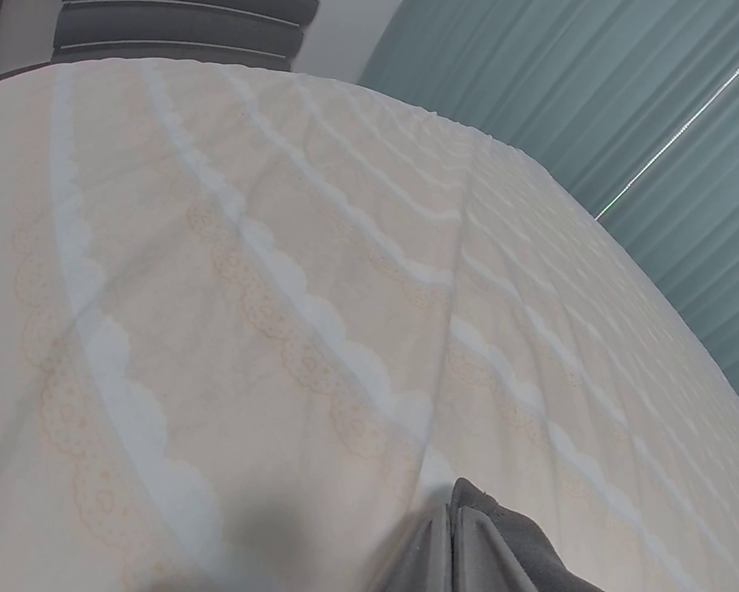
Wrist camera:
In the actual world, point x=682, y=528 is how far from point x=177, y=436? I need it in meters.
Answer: 0.318 metres.
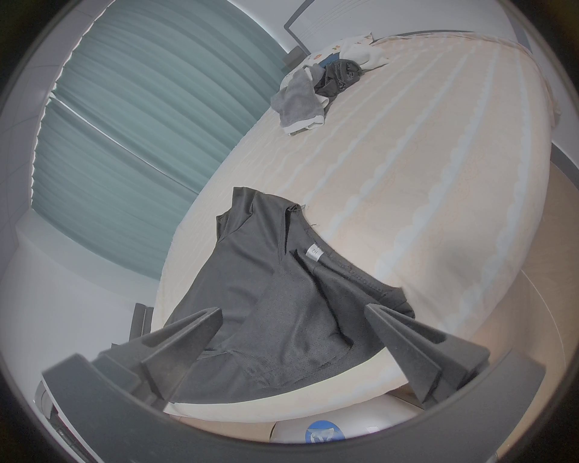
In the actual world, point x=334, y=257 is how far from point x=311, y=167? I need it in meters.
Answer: 0.182 metres.
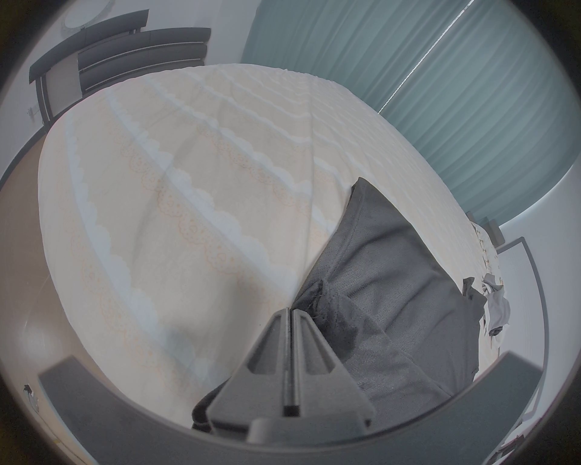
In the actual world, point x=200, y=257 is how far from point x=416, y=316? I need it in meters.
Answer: 0.225 metres.
